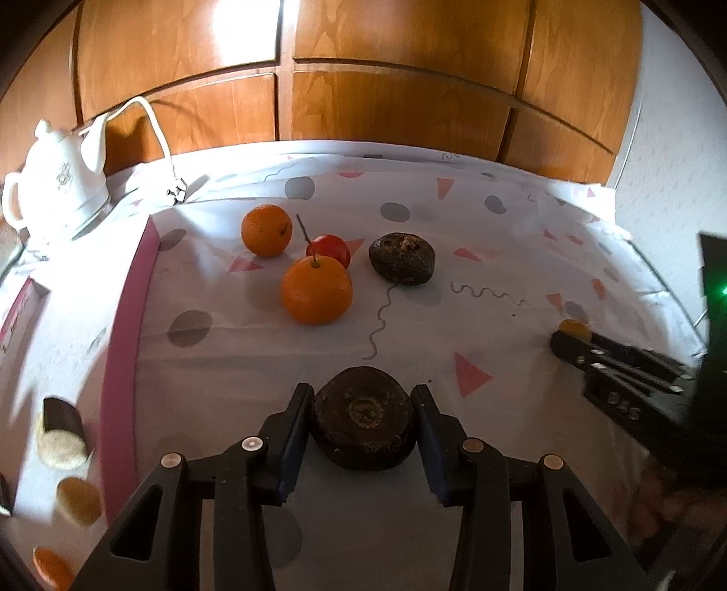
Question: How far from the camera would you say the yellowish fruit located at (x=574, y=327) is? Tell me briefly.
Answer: Estimated at 6.4 in.

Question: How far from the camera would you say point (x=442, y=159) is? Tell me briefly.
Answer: Estimated at 15.2 in.

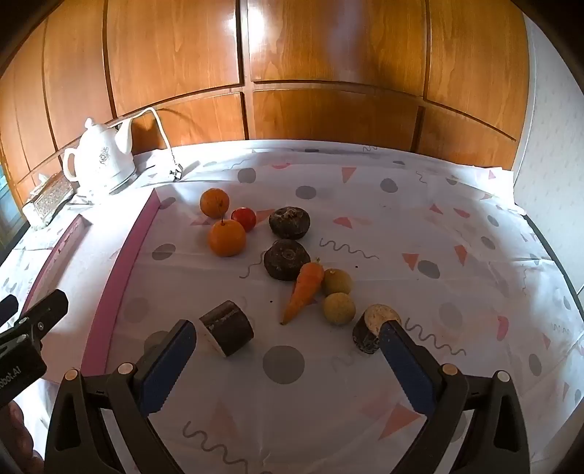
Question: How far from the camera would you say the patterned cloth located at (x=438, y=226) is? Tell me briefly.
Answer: Estimated at 10.8 in.

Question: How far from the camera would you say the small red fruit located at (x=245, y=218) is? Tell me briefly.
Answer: Estimated at 10.1 in.

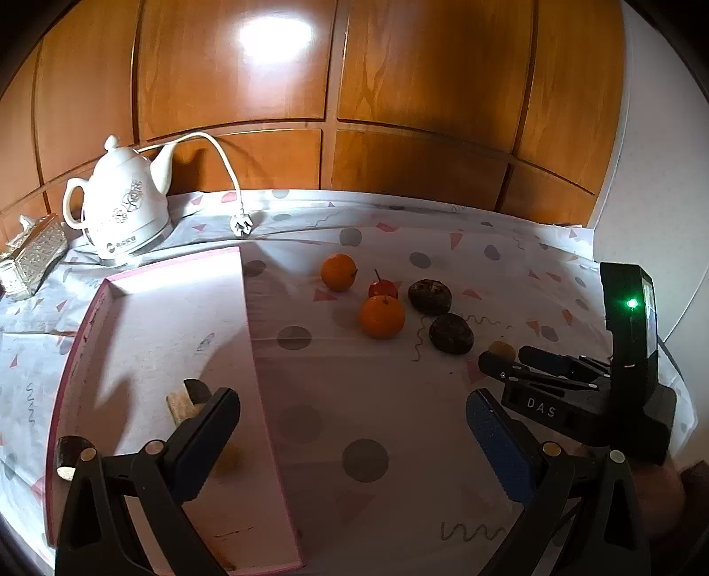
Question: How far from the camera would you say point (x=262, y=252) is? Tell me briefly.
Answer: Estimated at 12.4 in.

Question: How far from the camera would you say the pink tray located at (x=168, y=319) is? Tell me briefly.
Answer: Estimated at 9.0 in.

